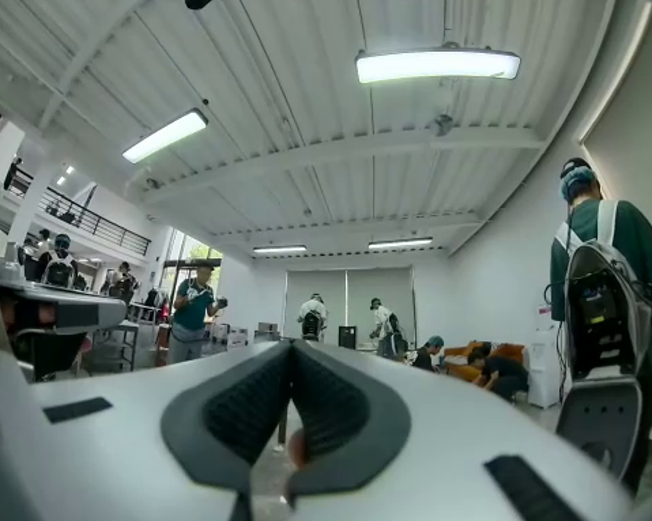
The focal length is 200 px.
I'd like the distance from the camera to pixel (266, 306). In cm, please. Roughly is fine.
538 cm.

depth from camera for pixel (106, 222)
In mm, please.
4405 mm.

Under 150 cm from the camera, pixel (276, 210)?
No.

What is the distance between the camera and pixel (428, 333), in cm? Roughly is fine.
471 cm.

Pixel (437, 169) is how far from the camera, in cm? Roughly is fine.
237 cm.

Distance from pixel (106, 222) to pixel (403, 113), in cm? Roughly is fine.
842 cm.

